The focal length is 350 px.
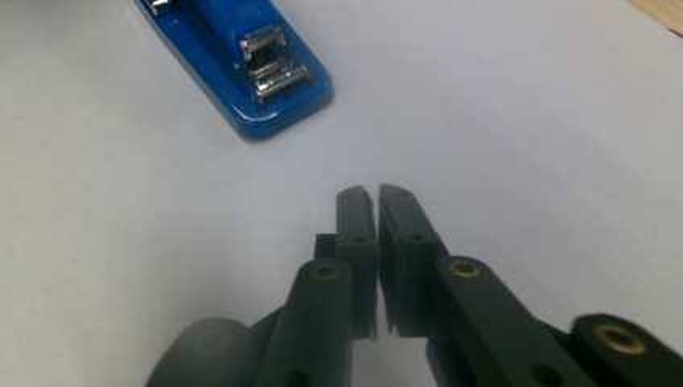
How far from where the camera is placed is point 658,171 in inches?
6.02

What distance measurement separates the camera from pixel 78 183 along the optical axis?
0.141 metres

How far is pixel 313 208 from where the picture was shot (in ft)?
0.460

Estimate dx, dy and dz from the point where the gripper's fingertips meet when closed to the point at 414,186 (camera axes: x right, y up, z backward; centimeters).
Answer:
(2.2, 1.2, -3.4)

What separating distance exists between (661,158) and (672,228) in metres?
0.034

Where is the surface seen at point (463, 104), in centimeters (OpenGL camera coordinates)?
(5.8, 4.3, -16.4)

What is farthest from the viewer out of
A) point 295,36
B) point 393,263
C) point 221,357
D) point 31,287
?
point 295,36

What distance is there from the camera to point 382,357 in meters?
0.119

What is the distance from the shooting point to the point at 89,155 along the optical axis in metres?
0.147

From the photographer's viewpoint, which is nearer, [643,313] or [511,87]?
[643,313]

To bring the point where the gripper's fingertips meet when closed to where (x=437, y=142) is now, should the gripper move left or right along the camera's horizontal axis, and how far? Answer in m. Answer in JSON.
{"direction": "right", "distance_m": 0.034}

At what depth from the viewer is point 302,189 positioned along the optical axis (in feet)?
0.472

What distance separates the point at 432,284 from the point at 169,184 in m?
0.115

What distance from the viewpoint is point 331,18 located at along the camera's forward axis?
0.185 m

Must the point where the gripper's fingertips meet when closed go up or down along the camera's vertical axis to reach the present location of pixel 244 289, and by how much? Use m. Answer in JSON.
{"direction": "down", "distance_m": 0.026}

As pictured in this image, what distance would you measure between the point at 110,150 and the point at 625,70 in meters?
0.250

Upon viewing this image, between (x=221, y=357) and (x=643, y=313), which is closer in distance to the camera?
(x=221, y=357)

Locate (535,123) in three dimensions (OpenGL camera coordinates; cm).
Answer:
(9.1, 3.3, -16.2)

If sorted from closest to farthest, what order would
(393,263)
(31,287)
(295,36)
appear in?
(393,263), (31,287), (295,36)

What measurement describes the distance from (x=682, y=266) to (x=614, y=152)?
0.052 metres

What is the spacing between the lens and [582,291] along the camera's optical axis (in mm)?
130

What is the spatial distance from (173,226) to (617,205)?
0.596ft

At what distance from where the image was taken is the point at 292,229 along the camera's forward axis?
136mm

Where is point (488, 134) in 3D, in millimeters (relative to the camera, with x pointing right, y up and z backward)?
(67, 27, -158)

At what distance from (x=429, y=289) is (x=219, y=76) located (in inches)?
5.06

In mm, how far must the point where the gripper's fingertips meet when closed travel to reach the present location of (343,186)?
35

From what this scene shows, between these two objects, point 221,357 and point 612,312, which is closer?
point 221,357
